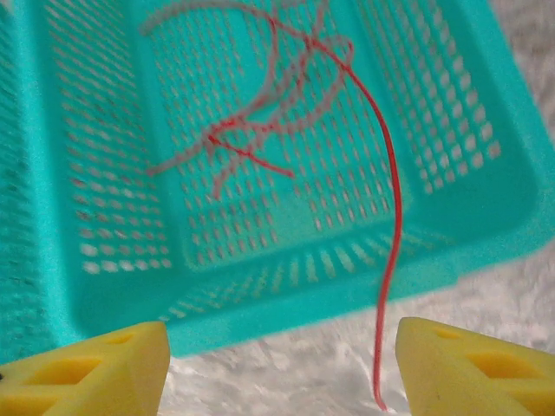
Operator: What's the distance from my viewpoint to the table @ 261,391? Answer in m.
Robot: 0.252 metres
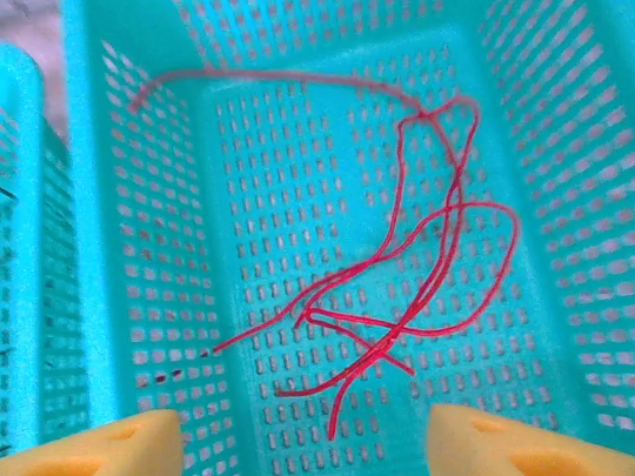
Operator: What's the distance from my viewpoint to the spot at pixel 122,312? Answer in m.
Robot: 0.205 metres
